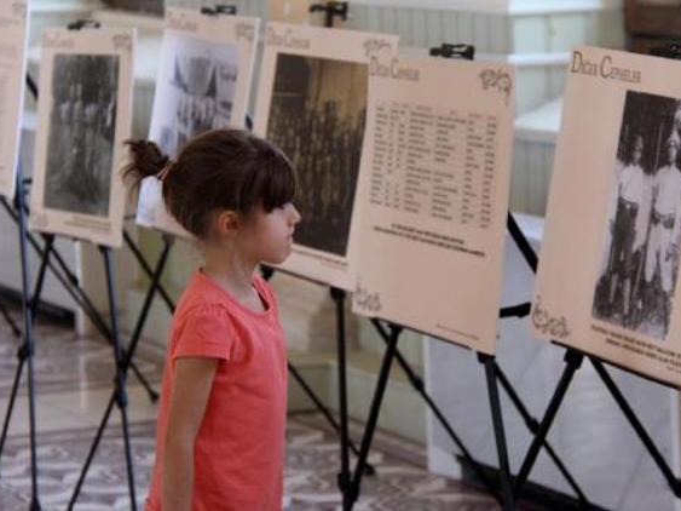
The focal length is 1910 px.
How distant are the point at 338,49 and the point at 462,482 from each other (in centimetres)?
165

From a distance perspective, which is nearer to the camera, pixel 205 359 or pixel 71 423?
pixel 205 359

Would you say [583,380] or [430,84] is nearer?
[430,84]

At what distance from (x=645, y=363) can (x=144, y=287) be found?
5.00 metres

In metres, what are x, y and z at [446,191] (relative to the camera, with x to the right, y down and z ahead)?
(0.26, -0.15, 4.61)

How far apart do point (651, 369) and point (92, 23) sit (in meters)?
2.70

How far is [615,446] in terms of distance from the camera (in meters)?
5.46

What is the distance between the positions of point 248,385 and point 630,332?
91 cm

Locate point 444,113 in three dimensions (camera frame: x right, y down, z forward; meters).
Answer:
(0.25, -0.34, 4.62)

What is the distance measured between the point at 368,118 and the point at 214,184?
1.44m

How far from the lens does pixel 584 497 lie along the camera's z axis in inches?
204

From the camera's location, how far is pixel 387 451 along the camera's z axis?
6612 millimetres

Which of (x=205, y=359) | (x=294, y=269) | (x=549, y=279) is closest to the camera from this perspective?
(x=205, y=359)

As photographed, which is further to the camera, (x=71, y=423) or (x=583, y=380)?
(x=71, y=423)

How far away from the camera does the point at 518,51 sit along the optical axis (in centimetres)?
632

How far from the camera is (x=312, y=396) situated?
20.0ft

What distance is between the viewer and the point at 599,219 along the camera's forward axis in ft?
13.4

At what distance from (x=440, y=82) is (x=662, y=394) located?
1.16 meters

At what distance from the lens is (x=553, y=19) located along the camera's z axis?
6.38 meters

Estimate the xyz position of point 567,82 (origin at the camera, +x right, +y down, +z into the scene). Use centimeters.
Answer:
(50, -38, 419)

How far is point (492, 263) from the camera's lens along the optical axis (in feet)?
14.6

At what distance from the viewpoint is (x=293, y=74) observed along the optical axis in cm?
546

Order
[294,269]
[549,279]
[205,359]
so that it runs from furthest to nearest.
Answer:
[294,269], [549,279], [205,359]
